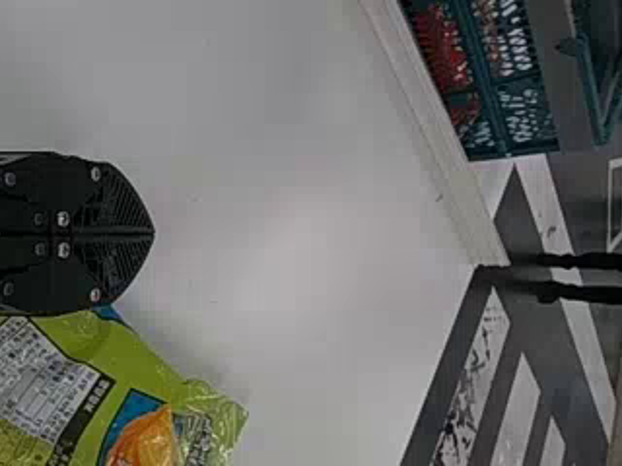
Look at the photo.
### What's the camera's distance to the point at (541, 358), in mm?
It's 3348 millimeters away.

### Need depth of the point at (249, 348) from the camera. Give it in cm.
Roughly 31.8 centimeters from the viewpoint.

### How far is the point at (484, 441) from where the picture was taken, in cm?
Close to 256.9 centimeters.

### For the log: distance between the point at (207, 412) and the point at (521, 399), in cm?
I get 334.1 centimeters.

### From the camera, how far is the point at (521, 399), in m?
That's 3.035 meters.

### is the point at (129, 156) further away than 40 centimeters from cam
No.

